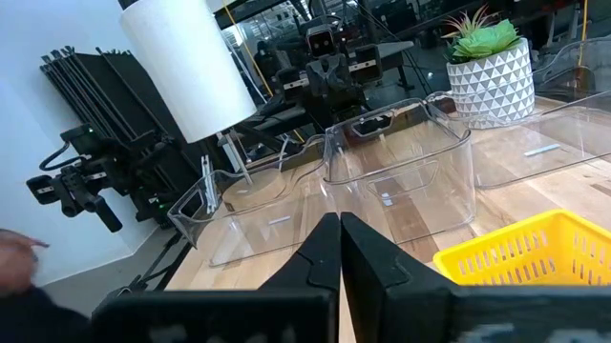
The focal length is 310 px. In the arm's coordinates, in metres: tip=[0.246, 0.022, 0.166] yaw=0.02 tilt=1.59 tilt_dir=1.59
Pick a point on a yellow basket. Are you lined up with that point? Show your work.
Yellow basket: at (550, 251)
Going straight down, the gripper lands: below the picture
Offset right in the picture ~ 0.149 m
Offset up in the picture ~ 0.130 m
Picture right, in the arm's axes = (cos(yaw), sin(yaw)) = (cos(0.02), sin(0.02)) = (1.000, 0.020)
Picture up, in the arm's axes = (-sin(yaw), cos(yaw)) = (-0.020, 1.000)
Move = offset right * picture right + offset up * picture up = 0.149 * (1.000, 0.020) + 0.130 * (-0.020, 1.000) = (0.146, 0.133) m
Target = tip + move = (0.246, 0.022) + (0.146, 0.133) = (0.392, 0.155) m
Length of the move = sqrt(0.146**2 + 0.133**2) = 0.197 m
Lined up (within 0.02 m)? 0.197 >= 0.02, so no
